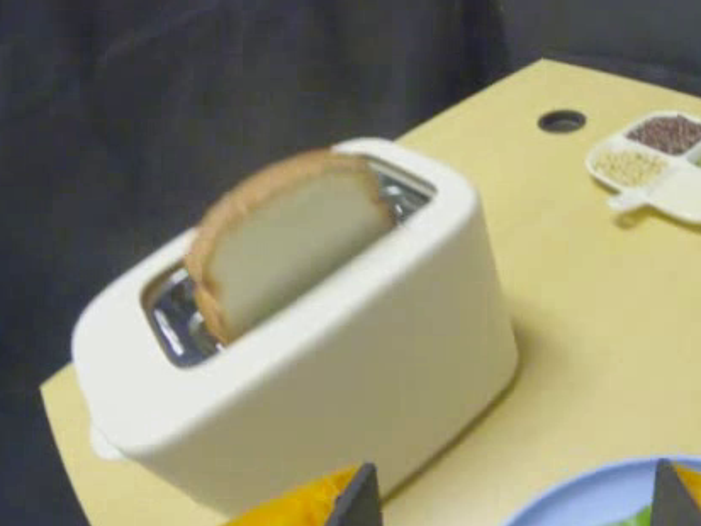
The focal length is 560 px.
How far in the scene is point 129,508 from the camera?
1.247ft

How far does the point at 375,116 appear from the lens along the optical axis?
821 mm

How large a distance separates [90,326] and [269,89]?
550 millimetres

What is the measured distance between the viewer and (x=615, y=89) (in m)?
0.62

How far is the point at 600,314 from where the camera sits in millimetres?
373

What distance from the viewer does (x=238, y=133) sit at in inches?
29.23

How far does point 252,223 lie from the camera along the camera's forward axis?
20.6 cm

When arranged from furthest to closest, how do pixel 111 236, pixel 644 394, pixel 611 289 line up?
pixel 111 236 > pixel 611 289 > pixel 644 394

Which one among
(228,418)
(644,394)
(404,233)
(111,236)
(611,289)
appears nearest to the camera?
(228,418)

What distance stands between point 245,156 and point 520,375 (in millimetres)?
549

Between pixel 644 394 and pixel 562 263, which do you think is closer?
pixel 644 394

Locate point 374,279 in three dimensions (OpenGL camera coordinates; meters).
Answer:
(0.010, -0.008, -0.231)

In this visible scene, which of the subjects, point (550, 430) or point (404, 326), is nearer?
point (404, 326)

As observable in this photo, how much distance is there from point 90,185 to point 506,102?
1.828ft

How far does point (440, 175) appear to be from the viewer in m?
0.27

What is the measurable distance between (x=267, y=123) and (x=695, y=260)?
0.59 m

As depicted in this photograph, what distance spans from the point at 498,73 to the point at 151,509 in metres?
0.84

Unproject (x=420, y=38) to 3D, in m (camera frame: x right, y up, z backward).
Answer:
(0.085, 0.388, -0.778)

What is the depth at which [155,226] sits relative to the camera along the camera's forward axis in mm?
752

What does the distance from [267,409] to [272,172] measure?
109 mm

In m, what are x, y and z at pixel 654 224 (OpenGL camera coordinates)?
(0.254, 0.038, -0.419)

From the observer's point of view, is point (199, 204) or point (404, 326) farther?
point (199, 204)

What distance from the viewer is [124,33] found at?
0.60 meters
